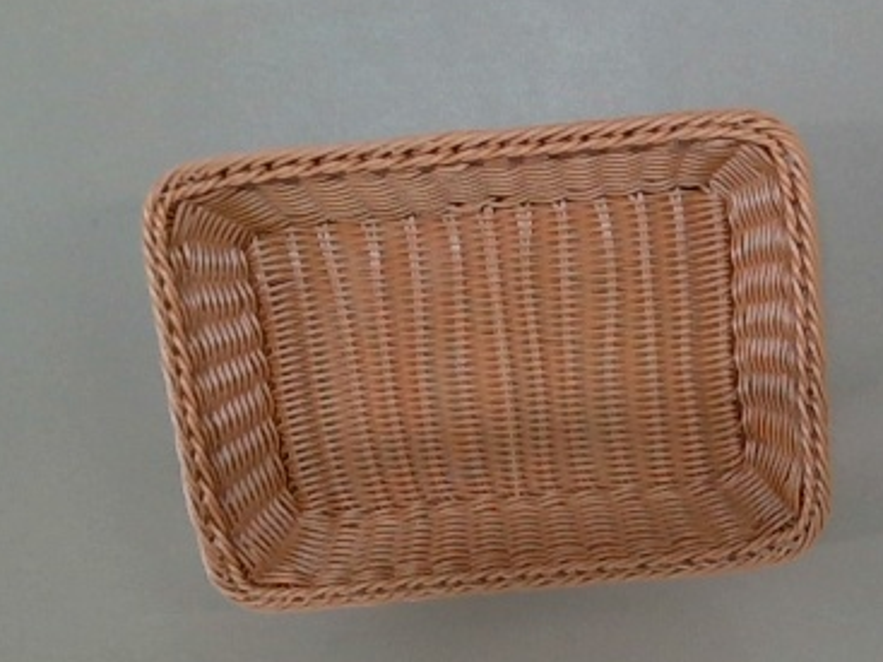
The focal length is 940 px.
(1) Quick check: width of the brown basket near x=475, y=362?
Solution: roughly 33.4 centimeters
